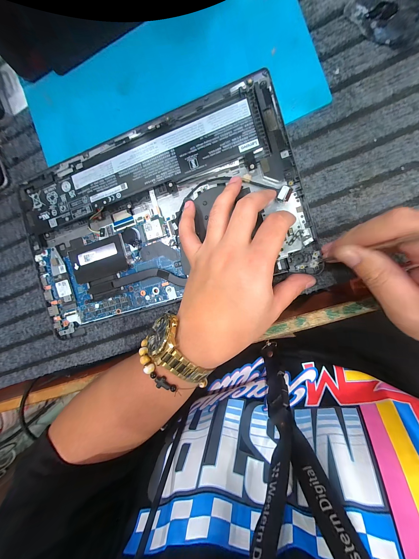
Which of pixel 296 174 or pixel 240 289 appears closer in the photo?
pixel 240 289

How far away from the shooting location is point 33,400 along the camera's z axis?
11.84 inches

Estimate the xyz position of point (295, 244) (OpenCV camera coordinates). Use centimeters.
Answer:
(9.6, -3.9, 22.0)

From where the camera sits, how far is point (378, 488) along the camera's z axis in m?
0.159

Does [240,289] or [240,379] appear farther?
[240,379]

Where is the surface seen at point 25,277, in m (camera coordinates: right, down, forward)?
(-0.270, -0.002, 0.289)

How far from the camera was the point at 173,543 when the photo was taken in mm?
146

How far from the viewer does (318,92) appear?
0.210 metres

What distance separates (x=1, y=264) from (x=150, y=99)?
315 millimetres

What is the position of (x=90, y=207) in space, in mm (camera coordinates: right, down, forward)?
(-154, -92, 254)

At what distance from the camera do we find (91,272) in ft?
0.853

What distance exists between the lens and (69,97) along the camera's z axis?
0.261 m

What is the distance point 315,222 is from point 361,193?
0.054 m

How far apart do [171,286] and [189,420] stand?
16.3cm

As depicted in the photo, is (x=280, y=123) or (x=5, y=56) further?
(x=5, y=56)

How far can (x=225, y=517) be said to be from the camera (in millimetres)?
156

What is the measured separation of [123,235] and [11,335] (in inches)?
9.64

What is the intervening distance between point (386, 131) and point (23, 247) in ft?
1.524

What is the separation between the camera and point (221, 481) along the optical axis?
17.4 cm

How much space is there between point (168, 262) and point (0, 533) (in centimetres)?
28.5

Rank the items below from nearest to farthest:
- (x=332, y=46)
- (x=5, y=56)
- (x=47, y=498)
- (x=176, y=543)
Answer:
(x=176, y=543)
(x=47, y=498)
(x=332, y=46)
(x=5, y=56)

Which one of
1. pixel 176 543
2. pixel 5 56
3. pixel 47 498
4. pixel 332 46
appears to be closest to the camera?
pixel 176 543

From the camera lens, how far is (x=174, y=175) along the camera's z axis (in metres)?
0.231
